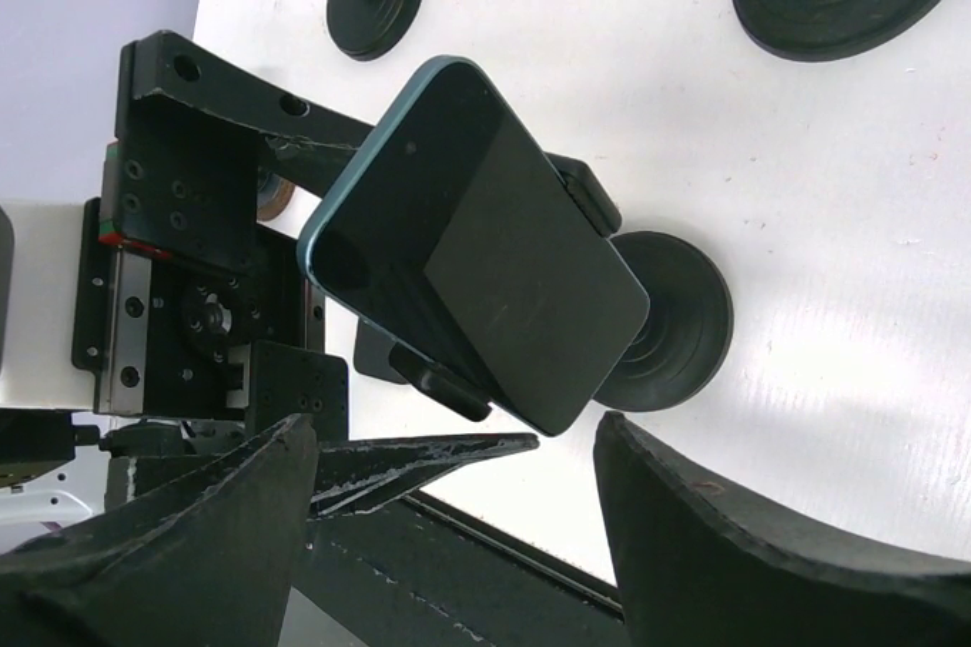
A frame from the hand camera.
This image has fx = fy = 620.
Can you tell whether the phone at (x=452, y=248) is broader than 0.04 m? yes
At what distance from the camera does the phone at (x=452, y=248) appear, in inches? 7.1 in.
